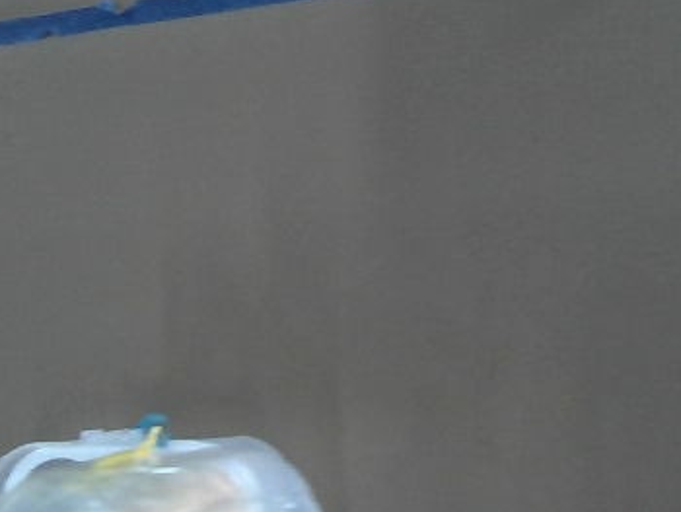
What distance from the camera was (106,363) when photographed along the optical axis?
1.106ft

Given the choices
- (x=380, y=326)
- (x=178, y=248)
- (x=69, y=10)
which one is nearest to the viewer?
(x=380, y=326)

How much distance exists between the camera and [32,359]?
0.350 m

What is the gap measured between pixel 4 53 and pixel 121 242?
0.097 meters

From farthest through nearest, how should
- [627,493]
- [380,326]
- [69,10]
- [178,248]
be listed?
[69,10] > [178,248] > [380,326] > [627,493]

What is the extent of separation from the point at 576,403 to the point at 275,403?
0.335ft

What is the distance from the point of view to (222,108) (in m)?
0.328

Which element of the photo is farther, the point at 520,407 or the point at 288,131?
the point at 288,131

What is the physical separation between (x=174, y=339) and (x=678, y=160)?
0.182m

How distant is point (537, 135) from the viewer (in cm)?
28.4

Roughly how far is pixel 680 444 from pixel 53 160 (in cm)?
24.9

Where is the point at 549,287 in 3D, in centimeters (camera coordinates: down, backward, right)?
(1.0, -27.8, 6.5)

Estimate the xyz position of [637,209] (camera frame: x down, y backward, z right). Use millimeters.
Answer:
(-14, -270, 90)

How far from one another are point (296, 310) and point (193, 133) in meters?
0.077

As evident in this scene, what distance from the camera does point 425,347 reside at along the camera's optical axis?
29.2cm

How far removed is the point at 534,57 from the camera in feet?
0.939

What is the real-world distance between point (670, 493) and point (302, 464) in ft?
0.387

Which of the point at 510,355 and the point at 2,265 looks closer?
the point at 510,355

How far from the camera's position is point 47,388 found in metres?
0.346

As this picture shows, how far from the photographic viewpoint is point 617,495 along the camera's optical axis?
0.868ft

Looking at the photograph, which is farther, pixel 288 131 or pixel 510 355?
pixel 288 131

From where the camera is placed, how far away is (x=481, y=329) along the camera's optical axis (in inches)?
11.22

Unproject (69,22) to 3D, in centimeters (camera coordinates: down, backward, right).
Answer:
(-9.1, -35.6, -10.5)
